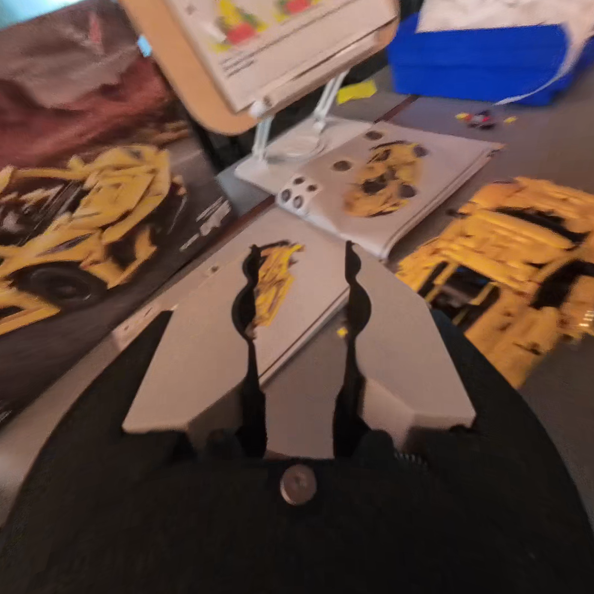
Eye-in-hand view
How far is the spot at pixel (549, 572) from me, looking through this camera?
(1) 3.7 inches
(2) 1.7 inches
2
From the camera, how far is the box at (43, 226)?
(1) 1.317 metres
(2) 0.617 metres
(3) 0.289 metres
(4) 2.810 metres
3
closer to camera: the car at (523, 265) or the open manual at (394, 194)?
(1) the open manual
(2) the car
2
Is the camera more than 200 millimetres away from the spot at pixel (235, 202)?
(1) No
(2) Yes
2
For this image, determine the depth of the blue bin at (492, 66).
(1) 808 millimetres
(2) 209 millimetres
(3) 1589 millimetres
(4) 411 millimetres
4
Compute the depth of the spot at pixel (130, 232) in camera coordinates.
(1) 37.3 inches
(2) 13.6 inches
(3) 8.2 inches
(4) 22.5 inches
2
